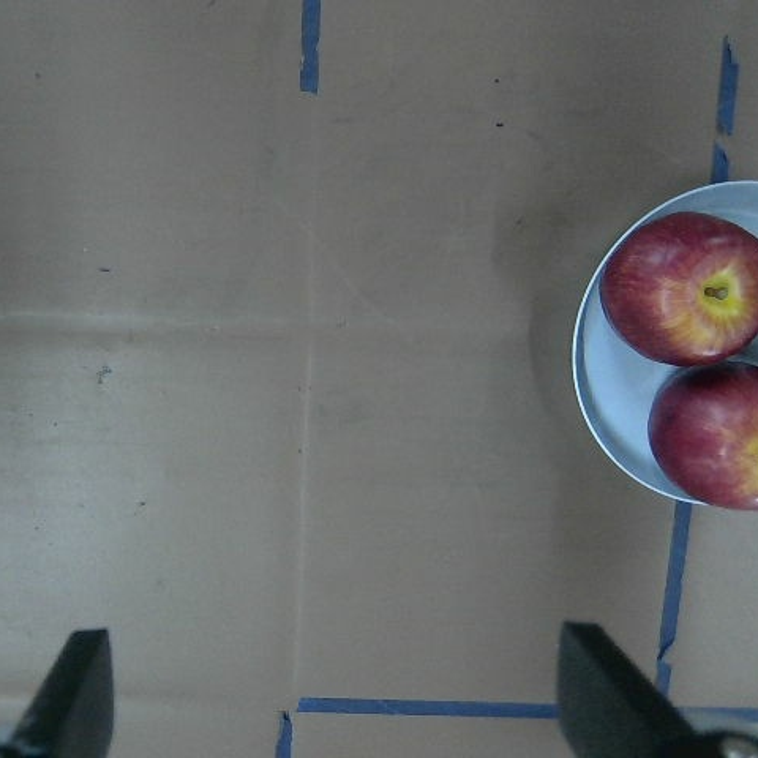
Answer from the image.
According to the wrist camera, the streaked apple at (689,283) sits relative to the claw's center line at 8 cm up.
The lateral offset of the streaked apple at (689,283) from the gripper fingertips is 19 cm right.
